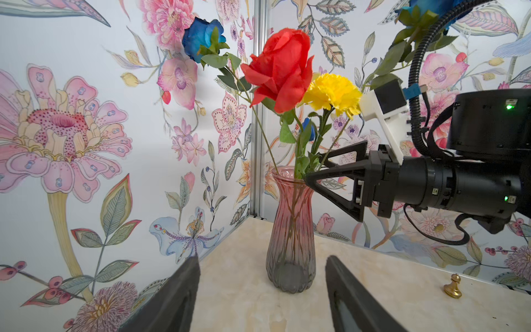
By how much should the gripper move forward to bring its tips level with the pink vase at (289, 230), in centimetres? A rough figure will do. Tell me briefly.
19 centimetres more.
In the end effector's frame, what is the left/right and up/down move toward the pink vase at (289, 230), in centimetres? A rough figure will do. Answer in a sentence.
The gripper should go 5 centimetres to the right and 17 centimetres down.
